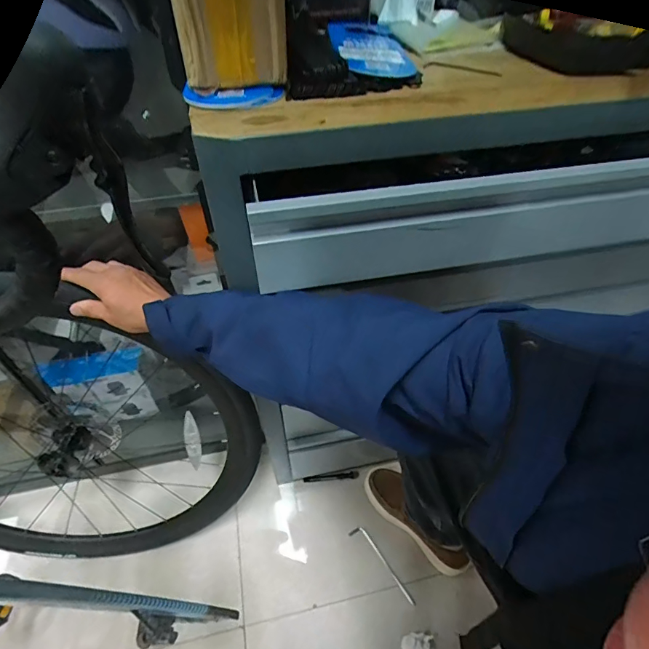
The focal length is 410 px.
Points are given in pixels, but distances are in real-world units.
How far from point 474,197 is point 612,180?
0.158 metres

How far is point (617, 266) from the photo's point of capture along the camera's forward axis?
67.5 centimetres

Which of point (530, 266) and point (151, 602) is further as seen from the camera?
point (530, 266)

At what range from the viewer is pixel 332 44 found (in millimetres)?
514

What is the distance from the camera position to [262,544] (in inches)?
37.23

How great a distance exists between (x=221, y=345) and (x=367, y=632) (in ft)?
2.295

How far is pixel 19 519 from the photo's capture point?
3.236 feet

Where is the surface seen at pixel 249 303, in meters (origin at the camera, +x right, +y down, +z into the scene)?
(-0.084, -0.023, 0.456)

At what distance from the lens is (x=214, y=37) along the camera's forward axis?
0.382 meters

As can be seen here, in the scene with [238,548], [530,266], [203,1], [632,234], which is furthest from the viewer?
[238,548]

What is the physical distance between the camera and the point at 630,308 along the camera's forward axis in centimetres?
75.2

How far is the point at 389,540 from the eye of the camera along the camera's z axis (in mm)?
907

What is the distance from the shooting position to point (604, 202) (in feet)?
1.545

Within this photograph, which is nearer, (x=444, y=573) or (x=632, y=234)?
(x=632, y=234)

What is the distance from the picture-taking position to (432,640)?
77.7 centimetres

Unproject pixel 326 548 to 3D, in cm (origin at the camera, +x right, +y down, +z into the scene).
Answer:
(0.4, 52.0, 94.2)

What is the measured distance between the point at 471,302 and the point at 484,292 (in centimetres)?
2.6

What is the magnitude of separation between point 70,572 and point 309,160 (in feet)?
3.234

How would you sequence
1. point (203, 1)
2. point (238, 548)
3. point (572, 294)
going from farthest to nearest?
point (238, 548) → point (572, 294) → point (203, 1)

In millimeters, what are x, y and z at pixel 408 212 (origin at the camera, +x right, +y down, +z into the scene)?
(90, -120, 433)

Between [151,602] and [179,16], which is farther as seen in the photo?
[151,602]

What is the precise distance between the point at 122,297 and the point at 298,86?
1.095 ft

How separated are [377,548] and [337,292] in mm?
694
